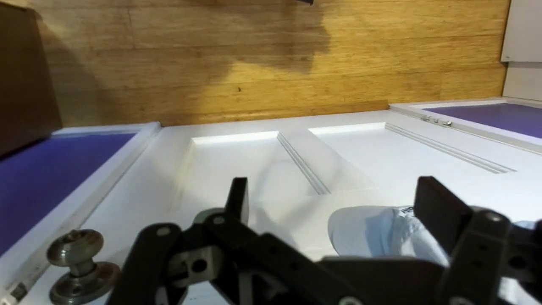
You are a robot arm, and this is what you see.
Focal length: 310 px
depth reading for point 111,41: 97.5 centimetres
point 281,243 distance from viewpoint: 9.5 centimetres
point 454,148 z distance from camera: 72.0 centimetres
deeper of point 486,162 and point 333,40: Point 333,40
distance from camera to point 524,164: 61.2 centimetres
